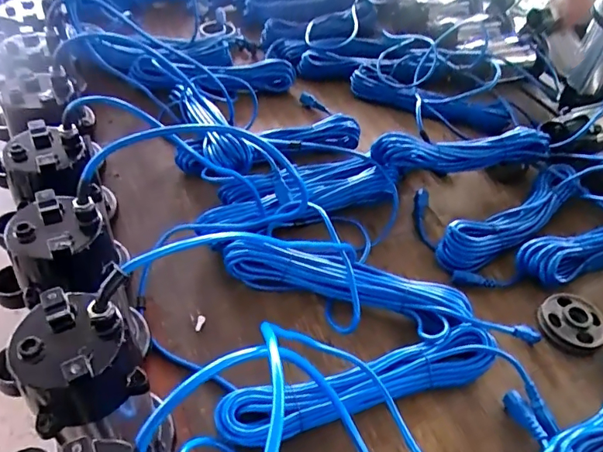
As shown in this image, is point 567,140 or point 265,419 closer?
point 265,419

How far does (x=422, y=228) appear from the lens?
827mm

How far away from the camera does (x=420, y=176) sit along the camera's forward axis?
93.7 cm

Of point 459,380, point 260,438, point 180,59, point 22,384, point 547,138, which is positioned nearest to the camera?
point 22,384

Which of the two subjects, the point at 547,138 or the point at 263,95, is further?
the point at 263,95

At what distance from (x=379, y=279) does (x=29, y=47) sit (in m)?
0.597

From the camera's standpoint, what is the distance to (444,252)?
2.493 ft

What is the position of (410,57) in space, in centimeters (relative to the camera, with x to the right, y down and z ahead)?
(26.3, -40.7, 117.0)

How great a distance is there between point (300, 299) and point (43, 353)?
391 millimetres

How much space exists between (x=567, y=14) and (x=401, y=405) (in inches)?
68.70

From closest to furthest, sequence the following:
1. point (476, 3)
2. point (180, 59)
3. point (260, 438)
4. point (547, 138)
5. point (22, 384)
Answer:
1. point (22, 384)
2. point (260, 438)
3. point (547, 138)
4. point (180, 59)
5. point (476, 3)

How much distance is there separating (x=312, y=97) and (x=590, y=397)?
0.772 meters

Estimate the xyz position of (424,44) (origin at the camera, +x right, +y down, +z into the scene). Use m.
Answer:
(0.312, -0.461, 1.229)

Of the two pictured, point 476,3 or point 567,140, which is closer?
point 567,140

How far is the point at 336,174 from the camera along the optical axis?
857 millimetres

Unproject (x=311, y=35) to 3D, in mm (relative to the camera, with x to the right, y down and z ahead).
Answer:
(26, -508, 1293)

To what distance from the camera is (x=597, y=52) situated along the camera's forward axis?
3.472 feet

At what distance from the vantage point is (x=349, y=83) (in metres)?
1.144

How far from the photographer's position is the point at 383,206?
0.846 m

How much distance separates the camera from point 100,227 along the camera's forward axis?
1.549 ft

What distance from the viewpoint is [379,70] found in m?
1.152

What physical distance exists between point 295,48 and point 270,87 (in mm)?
153

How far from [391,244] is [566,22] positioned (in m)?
1.509
